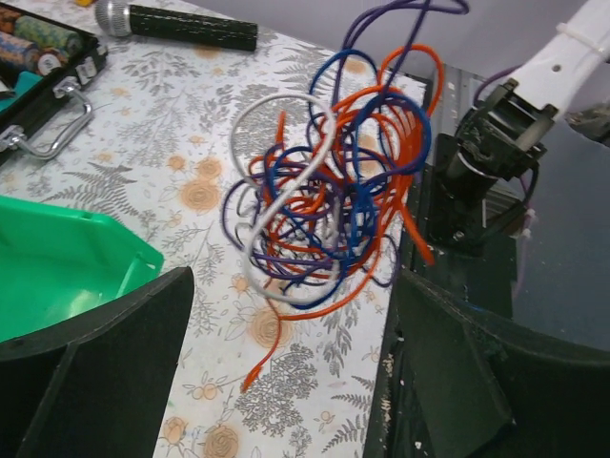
Query: Is more or less of the glossy green plastic tray at (69, 261) found on the photo's left half than on its right half?
Result: more
Query: From the middle of the image, which direction, left or right, should a sideways sweep go so that it meets the black case at (41, 104) on its way to the border?
Result: left
